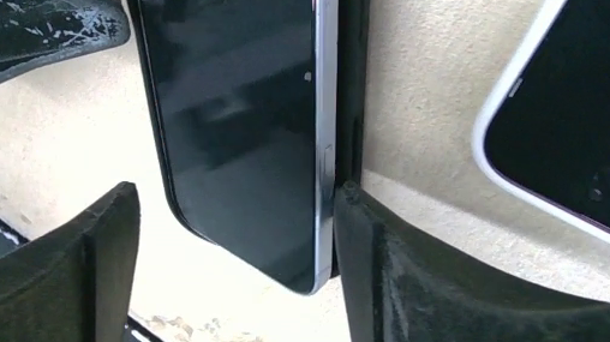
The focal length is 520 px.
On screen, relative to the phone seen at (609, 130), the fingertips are lower.
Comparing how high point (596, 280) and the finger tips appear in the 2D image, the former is lower.
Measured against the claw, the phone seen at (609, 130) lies right.
